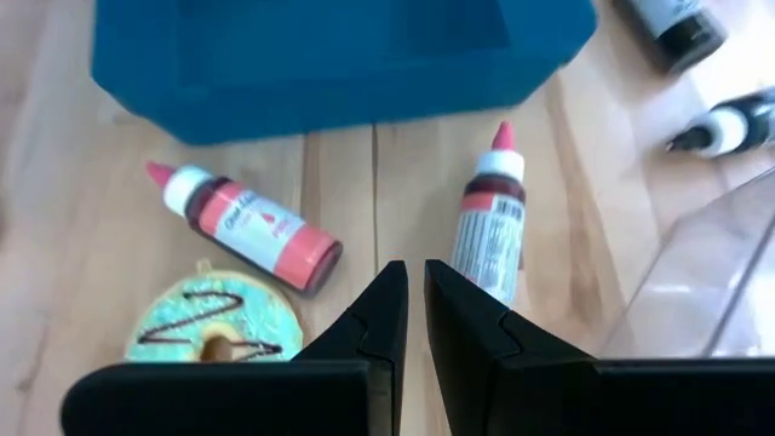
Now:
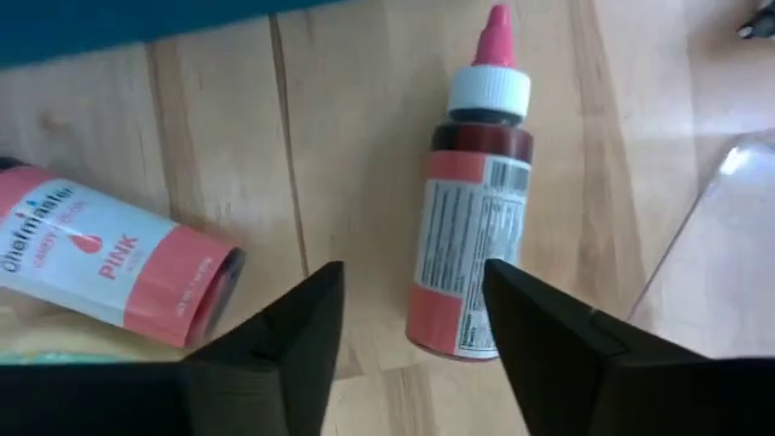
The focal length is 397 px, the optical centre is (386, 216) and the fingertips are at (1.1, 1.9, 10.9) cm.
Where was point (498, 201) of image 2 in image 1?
[501, 221]
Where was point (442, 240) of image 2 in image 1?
[467, 242]
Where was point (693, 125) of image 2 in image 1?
[650, 204]
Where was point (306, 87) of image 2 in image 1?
[390, 164]
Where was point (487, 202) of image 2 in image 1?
[494, 221]
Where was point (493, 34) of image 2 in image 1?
[502, 136]
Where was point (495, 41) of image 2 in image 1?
[503, 139]
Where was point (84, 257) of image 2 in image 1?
[264, 226]
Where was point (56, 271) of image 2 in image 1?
[249, 232]
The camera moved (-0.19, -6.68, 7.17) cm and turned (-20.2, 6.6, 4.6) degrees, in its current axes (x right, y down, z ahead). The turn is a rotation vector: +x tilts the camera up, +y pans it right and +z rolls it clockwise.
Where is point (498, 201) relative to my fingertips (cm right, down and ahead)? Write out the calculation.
Match in image 1: (501, 221)
Lens distortion: small
With the camera's turn undone = (501, 221) rotated by (20.2, -6.6, -4.6) degrees = (452, 69)
Shift in y = 69 − 201 = -132 px
Pixels from centre = 69 − 216 = -147 px
Depth = (focal length × move down − pixels from centre × move ahead) / shift = (397 × (-6.68) − (-147) × 7.17) / (-132) = (-2651.96 − (-1053.99)) / (-132) = -1597.97 / (-132) = 12.1 cm
Right of the camera = (x − centre x) × depth / focal length = (498 − 386) × 12.1 / 397 = 3.4 cm
Down from the camera = (y − centre y) × depth / focal length = (201 − 216) × 12.1 / 397 = -0.5 cm
From the fingertips = (right, down, depth) − fingertips = (3.4, -0.5, 12.1) − (1.1, 1.9, 10.9) = (2.3, -2.4, 1.2) cm
If I closed now, would that point be between the fingertips? no
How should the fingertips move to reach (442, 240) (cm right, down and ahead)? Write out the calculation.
Match in image 1: (467, 242)
Lens distortion: small
With the camera's turn undone = (467, 242) rotated by (20.2, -6.6, -4.6) degrees = (418, 94)
Shift in y = 94 − 240 = -146 px
Pixels from centre = 94 − 216 = -122 px
Depth = (focal length × move down − pixels from centre × move ahead) / shift = (397 × (-6.68) − (-122) × 7.17) / (-146) = (-2651.96 − (-874.74)) / (-146) = -1777.22 / (-146) = 12.2 cm
Right of the camera = (x − centre x) × depth / focal length = (442 − 386) × 12.2 / 397 = 1.7 cm
Down from the camera = (y − centre y) × depth / focal length = (240 − 216) × 12.2 / 397 = 0.7 cm
From the fingertips = (right, down, depth) − fingertips = (1.7, 0.7, 12.2) − (1.1, 1.9, 10.9) = (0.6, -1.2, 1.3) cm
If I closed now, would that point be between the fingertips? no
